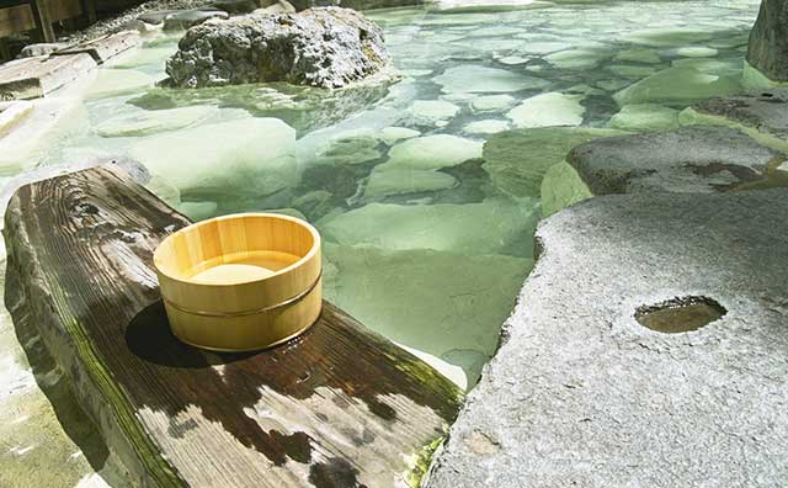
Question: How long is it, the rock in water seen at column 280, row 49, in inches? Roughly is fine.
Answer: about 37 inches

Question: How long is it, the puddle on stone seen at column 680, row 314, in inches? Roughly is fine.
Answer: about 5 inches

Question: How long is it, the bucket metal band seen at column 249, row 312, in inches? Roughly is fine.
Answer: about 8 inches

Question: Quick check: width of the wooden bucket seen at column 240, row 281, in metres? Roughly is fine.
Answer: about 0.22 metres

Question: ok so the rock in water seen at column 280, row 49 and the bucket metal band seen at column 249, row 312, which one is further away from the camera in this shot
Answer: the rock in water

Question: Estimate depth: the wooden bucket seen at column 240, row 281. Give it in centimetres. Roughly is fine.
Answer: about 113 centimetres

